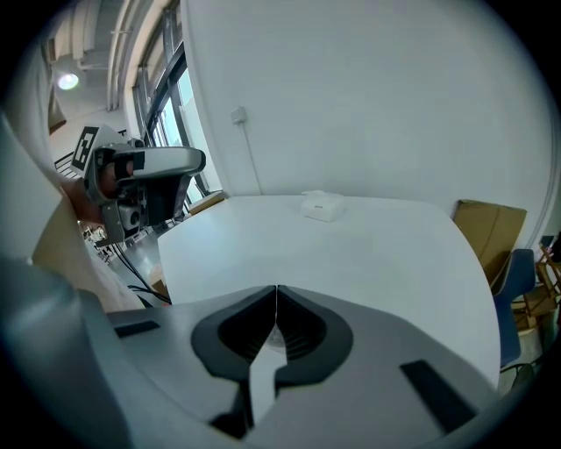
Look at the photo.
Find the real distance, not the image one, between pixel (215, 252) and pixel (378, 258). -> 15.4 in
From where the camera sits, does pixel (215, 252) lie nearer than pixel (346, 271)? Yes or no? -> no
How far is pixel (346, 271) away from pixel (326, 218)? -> 6.7 in
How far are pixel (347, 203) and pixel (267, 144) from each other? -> 19.9 in
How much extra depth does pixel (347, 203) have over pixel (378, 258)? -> 8.8 in
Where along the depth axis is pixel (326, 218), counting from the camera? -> 13.7 in
